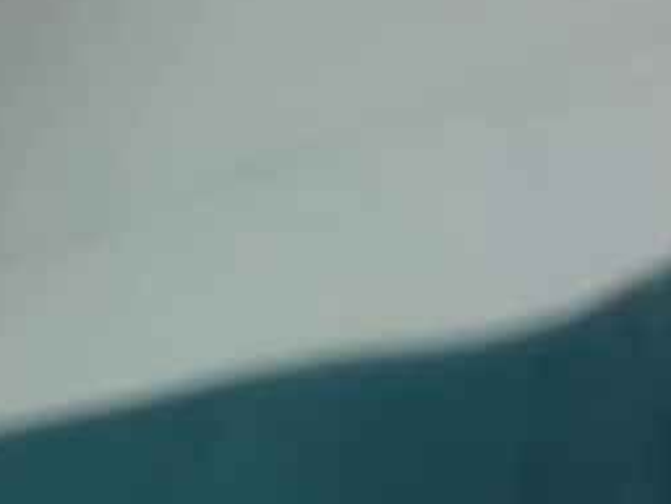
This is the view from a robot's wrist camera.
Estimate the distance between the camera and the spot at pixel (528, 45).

469 millimetres.

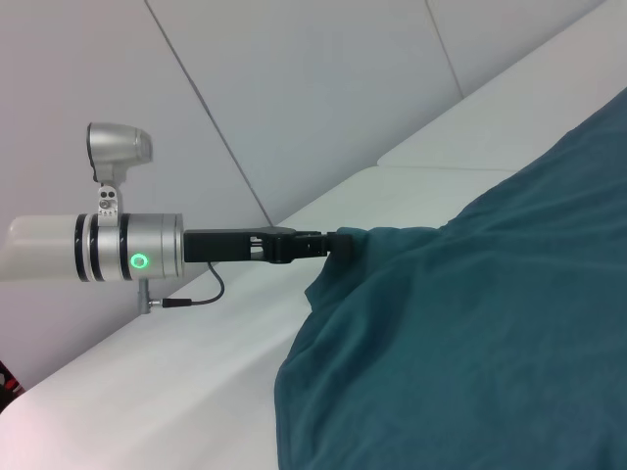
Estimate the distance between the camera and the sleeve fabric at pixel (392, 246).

574 millimetres.

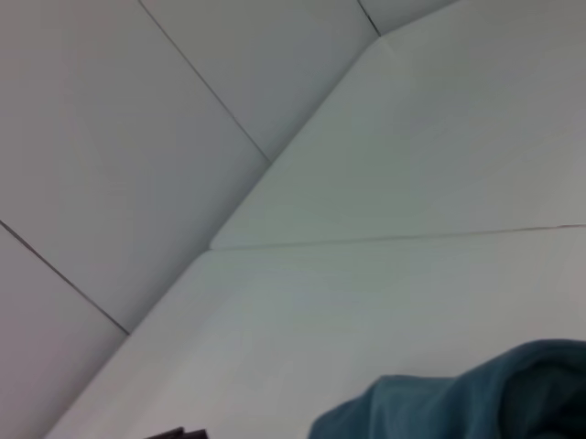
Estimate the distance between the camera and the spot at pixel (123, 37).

867 millimetres.

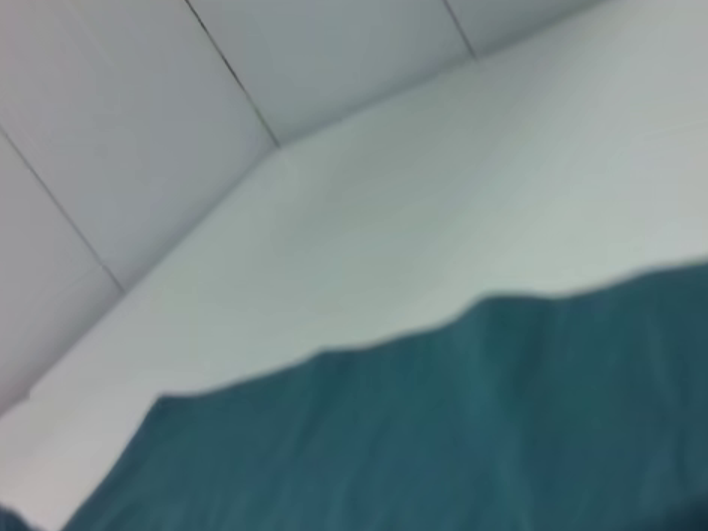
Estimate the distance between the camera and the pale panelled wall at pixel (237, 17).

1346 millimetres.

